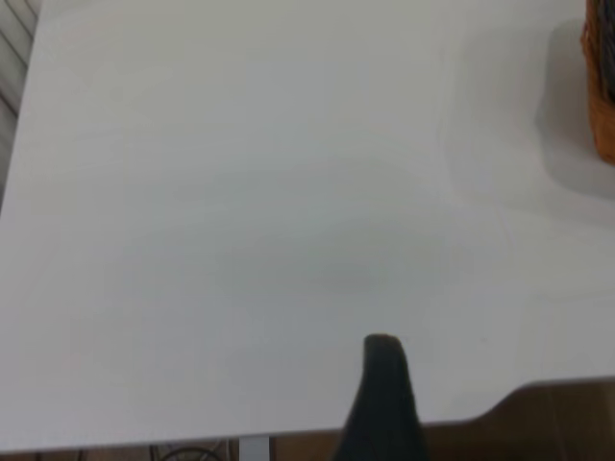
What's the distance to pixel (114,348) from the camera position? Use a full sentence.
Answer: The distance between the lens and pixel (114,348) is 19.4 inches.
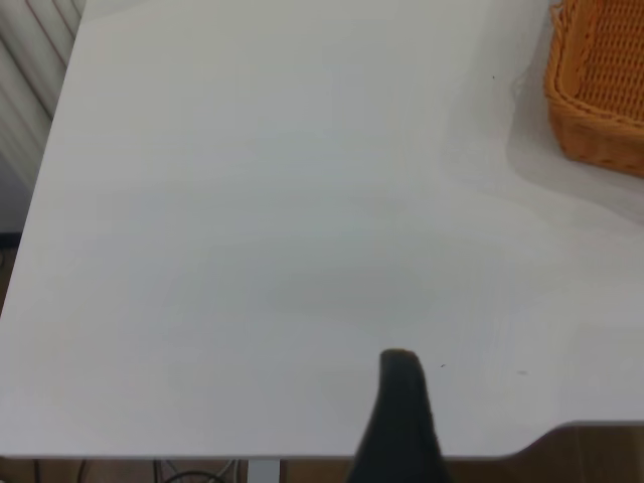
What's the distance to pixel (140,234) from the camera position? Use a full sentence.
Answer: The distance between the lens and pixel (140,234) is 21.6 inches.
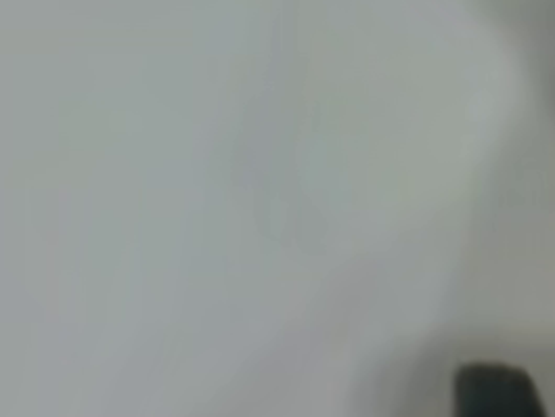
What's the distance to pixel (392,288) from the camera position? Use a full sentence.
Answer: The distance between the lens and pixel (392,288) is 11.8 inches.
